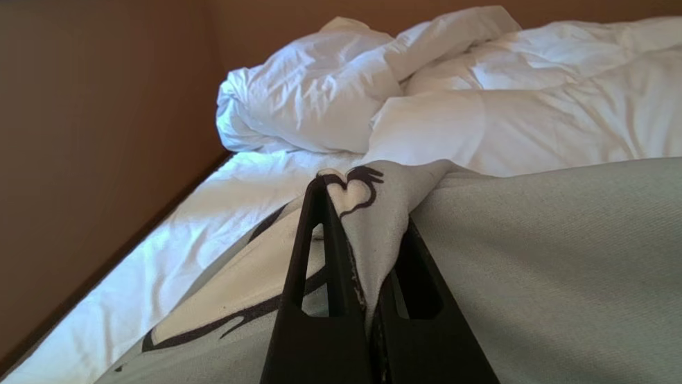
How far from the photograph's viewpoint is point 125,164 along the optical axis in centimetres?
192.4

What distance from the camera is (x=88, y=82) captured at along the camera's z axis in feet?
5.689

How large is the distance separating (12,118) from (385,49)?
4.109 feet

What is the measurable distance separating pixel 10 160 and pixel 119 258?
0.624m

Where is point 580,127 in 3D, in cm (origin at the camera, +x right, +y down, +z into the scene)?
(44.8, -12.1, 85.8)

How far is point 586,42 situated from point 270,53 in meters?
1.747

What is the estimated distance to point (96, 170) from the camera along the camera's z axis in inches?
69.86

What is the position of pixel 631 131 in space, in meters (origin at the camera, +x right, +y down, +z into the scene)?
(0.527, -0.110, 0.834)

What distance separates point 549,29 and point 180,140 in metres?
1.741

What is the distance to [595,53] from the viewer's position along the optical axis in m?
1.200

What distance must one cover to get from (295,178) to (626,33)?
3.102ft

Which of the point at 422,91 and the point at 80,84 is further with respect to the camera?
the point at 80,84

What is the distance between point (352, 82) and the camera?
1.152 metres

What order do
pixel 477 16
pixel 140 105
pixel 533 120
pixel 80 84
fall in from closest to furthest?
pixel 533 120
pixel 477 16
pixel 80 84
pixel 140 105

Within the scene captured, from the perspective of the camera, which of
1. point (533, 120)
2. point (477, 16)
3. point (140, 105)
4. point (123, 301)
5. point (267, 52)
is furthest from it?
point (267, 52)

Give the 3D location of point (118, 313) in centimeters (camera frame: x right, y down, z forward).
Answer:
(-38.9, 21.2, 75.0)

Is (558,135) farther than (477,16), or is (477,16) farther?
(477,16)

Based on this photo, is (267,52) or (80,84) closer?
(80,84)

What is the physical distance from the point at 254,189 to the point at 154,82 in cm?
130.9

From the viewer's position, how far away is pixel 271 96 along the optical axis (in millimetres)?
1155

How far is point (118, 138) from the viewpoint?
6.190ft

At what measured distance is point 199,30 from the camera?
2.417m

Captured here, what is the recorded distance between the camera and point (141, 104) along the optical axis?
2013 mm
